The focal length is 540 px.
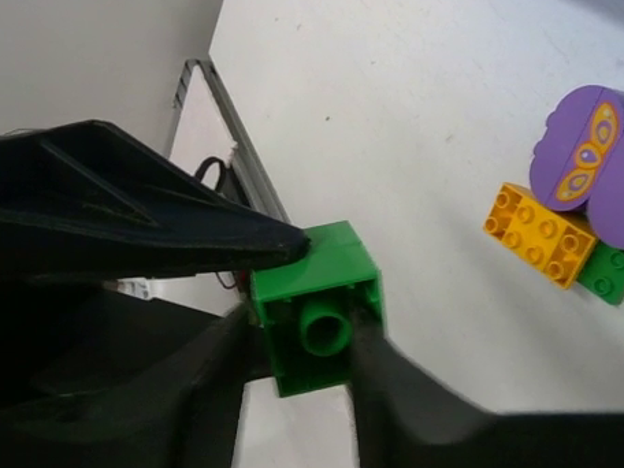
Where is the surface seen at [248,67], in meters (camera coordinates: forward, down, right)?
(0.657, -0.200, -0.077)

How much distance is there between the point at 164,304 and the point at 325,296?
0.08 m

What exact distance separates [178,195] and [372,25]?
34.3 cm

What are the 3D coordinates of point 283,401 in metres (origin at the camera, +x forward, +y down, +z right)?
(0.585, 0.185, -0.031)

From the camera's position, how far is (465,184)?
366 millimetres

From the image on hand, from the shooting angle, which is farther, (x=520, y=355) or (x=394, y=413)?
(x=520, y=355)

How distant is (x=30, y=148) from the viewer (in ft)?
0.50

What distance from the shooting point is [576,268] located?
0.27 meters

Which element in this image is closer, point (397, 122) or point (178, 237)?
point (178, 237)

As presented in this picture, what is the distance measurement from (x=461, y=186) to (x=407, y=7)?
0.15 m

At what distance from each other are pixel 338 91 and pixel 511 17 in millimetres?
189

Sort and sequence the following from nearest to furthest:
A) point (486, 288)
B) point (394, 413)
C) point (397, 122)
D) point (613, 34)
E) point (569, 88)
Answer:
1. point (394, 413)
2. point (613, 34)
3. point (569, 88)
4. point (486, 288)
5. point (397, 122)

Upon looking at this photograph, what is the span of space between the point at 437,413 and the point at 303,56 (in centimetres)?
51.4

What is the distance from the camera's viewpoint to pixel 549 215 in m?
0.28

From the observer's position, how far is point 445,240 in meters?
0.38

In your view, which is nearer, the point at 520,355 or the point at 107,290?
the point at 107,290

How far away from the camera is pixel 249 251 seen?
14.0cm

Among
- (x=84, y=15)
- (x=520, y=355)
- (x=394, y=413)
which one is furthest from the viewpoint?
(x=84, y=15)

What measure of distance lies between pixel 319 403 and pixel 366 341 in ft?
1.42

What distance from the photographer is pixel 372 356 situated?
0.10m

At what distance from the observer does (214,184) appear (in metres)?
0.73

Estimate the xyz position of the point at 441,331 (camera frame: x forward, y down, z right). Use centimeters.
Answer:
(38.5, 7.1, 9.4)

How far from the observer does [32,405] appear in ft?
0.45
